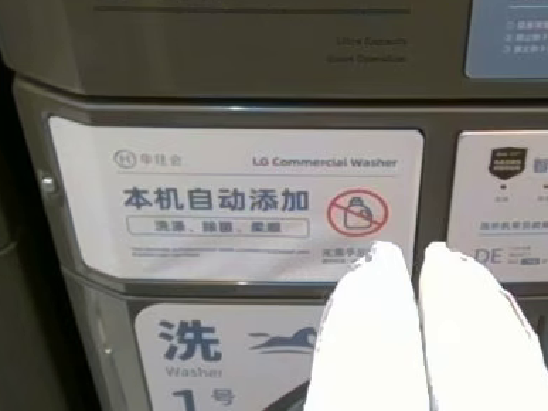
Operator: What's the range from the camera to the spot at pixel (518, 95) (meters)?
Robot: 0.429
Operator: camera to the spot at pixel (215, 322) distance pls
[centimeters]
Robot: 53.4
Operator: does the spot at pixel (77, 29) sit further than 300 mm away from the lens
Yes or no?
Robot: Yes.
